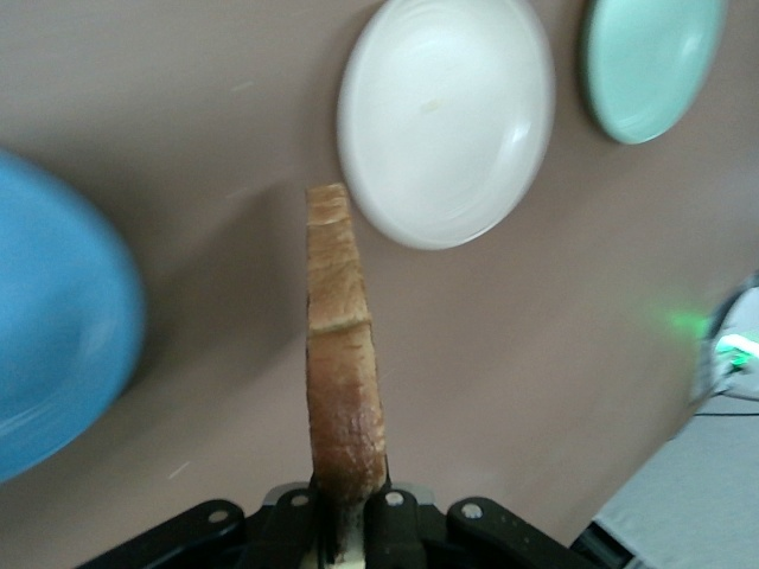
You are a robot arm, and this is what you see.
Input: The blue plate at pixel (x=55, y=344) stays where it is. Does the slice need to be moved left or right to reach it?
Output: Left.
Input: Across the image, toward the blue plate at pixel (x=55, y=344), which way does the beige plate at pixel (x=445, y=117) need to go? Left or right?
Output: Left.
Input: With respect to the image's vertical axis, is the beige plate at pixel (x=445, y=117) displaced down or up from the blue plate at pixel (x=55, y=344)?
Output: Up.
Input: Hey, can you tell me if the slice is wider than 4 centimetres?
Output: Nope.
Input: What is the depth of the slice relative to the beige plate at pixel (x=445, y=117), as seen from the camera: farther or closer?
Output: Closer.
